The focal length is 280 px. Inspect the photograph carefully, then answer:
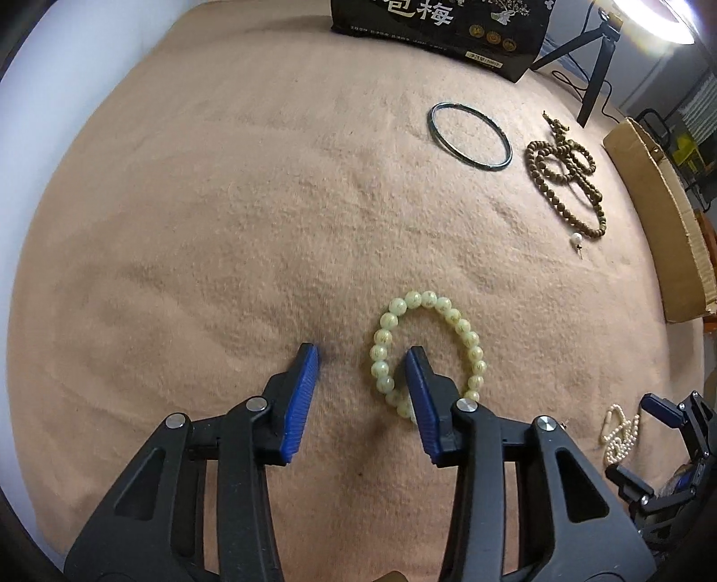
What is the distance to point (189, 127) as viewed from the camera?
5.68 inches

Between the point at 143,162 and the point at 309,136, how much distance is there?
118 mm

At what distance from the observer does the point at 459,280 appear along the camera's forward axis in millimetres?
135

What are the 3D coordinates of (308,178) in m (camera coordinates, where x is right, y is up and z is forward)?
(-0.028, 0.057, 0.141)

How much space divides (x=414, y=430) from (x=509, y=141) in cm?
21.6

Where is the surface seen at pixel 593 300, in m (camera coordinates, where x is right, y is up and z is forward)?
(0.165, -0.012, 0.144)

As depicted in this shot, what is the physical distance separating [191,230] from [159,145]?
0.283 ft

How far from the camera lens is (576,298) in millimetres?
142

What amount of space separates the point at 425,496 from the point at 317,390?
77 millimetres

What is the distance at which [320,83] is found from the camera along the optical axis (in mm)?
171

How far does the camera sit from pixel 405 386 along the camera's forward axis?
0.117 meters

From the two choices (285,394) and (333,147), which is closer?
(285,394)

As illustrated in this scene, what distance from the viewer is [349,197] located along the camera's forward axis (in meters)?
0.141

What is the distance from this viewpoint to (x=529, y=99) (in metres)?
0.219

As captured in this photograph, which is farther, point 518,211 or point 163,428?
point 518,211

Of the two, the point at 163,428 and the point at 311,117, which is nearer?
the point at 163,428

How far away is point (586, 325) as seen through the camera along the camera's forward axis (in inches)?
5.41
